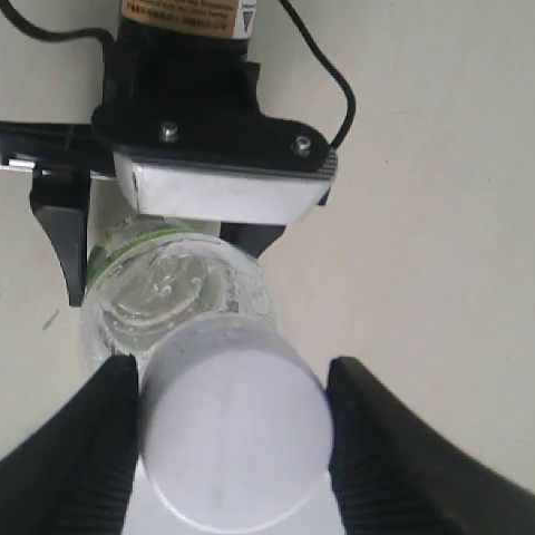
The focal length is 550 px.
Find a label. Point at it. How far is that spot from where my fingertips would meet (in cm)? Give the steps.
Where the fingertips would meet: at (234, 400), depth: about 12.0 cm
Label: at (227, 19), depth: about 22.3 cm
Forward = object depth - fingertip depth = 22.3 - 12.0 = 10.3 cm
Right of the fingertips: about -0.1 cm
Down from the fingertips: about -12.5 cm
Total distance = sqrt(forward^2 + right^2 + down^2) = sqrt(10.3^2 + (-0.1)^2 + (-12.5)^2) = 16.2 cm
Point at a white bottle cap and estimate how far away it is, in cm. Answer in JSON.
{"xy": [247, 418], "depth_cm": 9.0}
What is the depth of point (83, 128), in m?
0.26
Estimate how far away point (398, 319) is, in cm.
39.8
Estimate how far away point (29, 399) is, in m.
0.32
